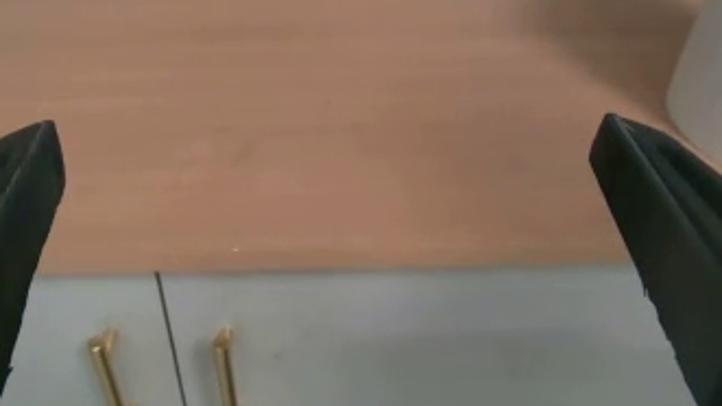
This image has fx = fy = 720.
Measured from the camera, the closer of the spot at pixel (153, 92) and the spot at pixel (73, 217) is the spot at pixel (73, 217).
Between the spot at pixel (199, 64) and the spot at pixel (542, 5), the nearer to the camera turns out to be the spot at pixel (199, 64).
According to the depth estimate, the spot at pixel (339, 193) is 0.45 meters from the camera.
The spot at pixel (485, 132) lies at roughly 0.51 meters from the camera.
